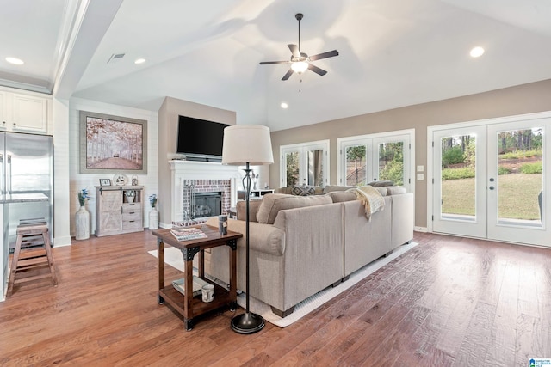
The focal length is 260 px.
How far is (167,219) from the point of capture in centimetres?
558

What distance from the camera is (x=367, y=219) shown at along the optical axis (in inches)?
120

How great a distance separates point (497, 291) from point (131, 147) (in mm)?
6296

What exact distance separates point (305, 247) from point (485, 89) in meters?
4.65

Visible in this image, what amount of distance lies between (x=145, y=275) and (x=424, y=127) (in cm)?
547

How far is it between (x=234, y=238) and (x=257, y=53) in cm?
438

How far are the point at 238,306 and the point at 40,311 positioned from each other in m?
1.61

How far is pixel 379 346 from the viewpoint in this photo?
1704 mm

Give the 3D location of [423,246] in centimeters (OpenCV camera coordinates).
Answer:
(239, 102, 420)

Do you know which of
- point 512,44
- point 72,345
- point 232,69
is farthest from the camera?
point 232,69

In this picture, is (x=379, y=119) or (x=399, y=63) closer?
(x=399, y=63)

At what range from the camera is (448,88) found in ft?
15.5

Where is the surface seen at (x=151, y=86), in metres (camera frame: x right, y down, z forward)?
(-2.46, -1.94, 5.17)

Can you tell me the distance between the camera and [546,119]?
4.05 meters

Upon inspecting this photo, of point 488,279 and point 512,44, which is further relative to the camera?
point 512,44

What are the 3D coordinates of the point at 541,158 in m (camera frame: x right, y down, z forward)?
(4.21, -0.40, 4.12)

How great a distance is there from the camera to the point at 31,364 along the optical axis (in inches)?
59.7

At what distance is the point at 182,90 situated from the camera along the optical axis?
556cm

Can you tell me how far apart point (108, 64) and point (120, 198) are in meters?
2.55

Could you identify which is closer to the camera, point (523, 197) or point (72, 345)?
point (72, 345)

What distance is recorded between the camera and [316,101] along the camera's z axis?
20.8 feet

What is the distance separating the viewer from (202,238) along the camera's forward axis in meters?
1.98

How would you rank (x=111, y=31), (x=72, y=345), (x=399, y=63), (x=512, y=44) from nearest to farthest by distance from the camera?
(x=72, y=345) → (x=111, y=31) → (x=512, y=44) → (x=399, y=63)
